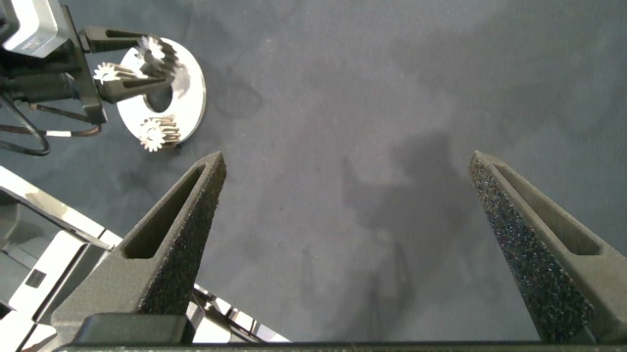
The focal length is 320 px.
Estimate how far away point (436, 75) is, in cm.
31.9
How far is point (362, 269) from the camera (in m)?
0.368
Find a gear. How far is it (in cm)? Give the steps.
Pixel: (160, 130)
Opposite edges: (140, 139), (175, 126)
Apparent size = √((175 - 140)² + (139 - 126)²) = 37 px
Actual size ≈ 4.6 cm
Depth = focal length × actual size / apparent size = 320 × 4.6 / 37 = 39.8 cm
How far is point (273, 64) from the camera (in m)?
0.368
